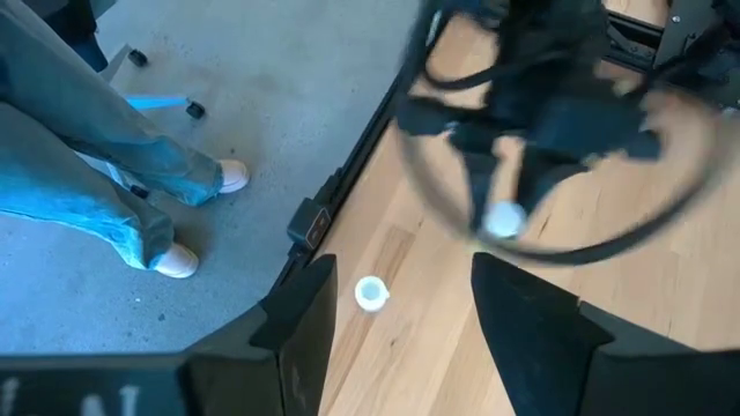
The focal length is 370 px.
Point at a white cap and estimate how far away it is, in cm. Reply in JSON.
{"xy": [371, 290], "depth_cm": 37.7}
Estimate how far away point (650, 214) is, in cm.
46.3
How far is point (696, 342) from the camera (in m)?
0.41
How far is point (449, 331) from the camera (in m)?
0.42
